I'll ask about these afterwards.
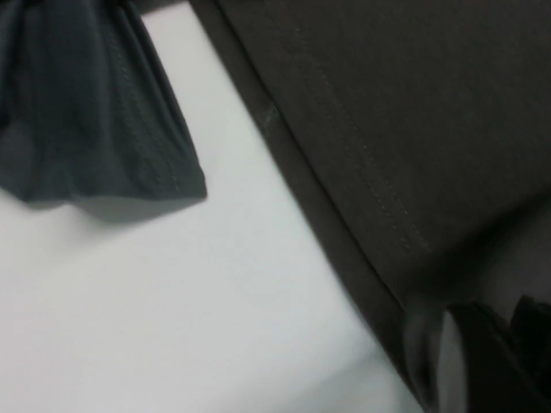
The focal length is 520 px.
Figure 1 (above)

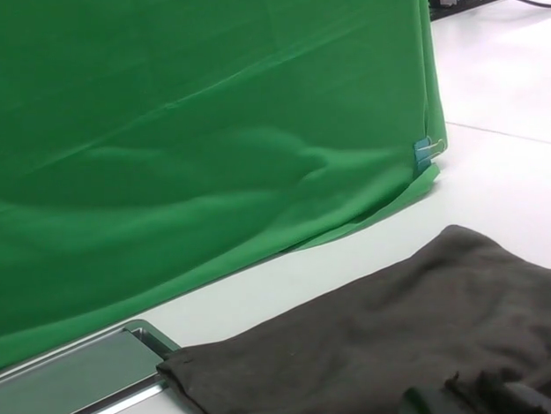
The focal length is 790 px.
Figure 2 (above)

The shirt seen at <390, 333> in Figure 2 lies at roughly 612 millimetres from the camera.
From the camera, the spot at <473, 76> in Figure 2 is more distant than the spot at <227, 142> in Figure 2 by 536 millimetres.
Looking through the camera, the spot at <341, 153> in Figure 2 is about 850 millimetres away.
